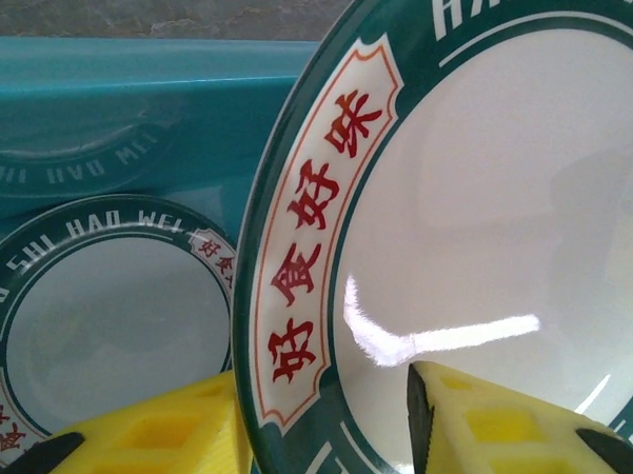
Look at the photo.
would 3 in of forward travel leave the gripper short of the plate at <116, 281> Yes
For alignment with the plate at <116, 281>, would you move the gripper left or right? Use a full sentence. The plate at <116, 281> is positioned to the gripper's left.
